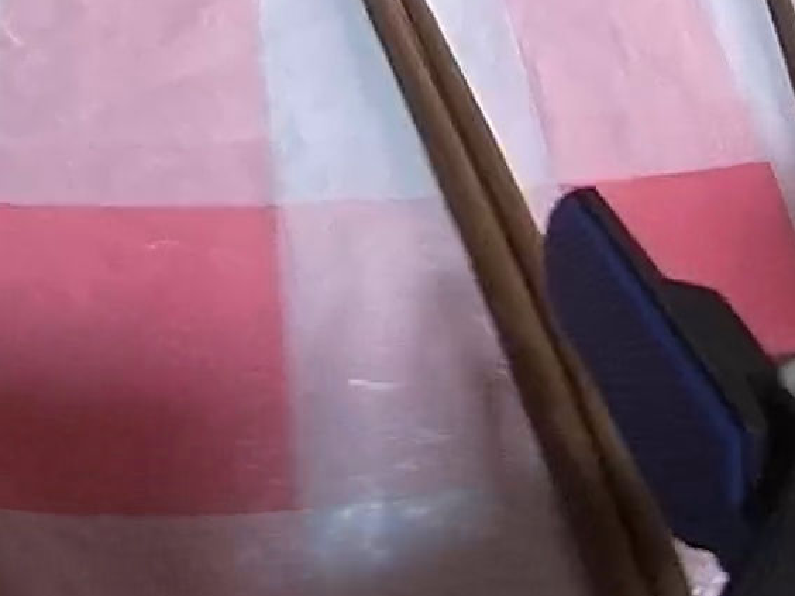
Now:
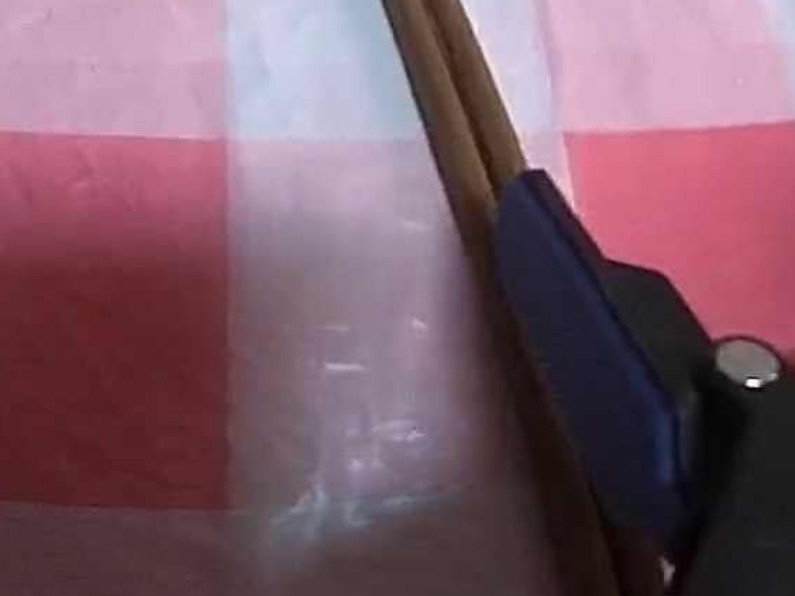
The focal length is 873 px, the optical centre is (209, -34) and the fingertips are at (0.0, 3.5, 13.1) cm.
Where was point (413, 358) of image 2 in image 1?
[442, 378]
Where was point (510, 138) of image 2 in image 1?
[515, 192]
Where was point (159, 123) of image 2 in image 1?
[217, 193]
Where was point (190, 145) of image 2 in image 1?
[245, 211]
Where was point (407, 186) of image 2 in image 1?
[428, 235]
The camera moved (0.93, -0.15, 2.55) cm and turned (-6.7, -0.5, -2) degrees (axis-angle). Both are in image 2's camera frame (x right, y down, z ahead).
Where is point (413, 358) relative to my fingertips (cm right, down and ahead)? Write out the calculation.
Match in image 1: (442, 378)
Lens distortion: too large to triangulate
Depth ≈ 11.5 cm
Right of the camera ≈ 3.0 cm
Down from the camera ≈ 5.7 cm
From the fingertips = (right, down, depth) − fingertips = (3.0, 5.7, 11.5) − (0.0, 3.5, 13.1) = (3.0, 2.2, -1.6) cm
Between the fingers? maybe
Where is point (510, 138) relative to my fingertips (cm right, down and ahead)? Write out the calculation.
Match in image 1: (515, 192)
Lens distortion: too large to triangulate
Depth ≈ 13.4 cm
Right of the camera ≈ 4.9 cm
Down from the camera ≈ 2.8 cm
From the fingertips = (right, down, depth) − fingertips = (4.9, 2.8, 13.4) − (0.0, 3.5, 13.1) = (4.9, -0.7, 0.3) cm
Between the fingers? maybe
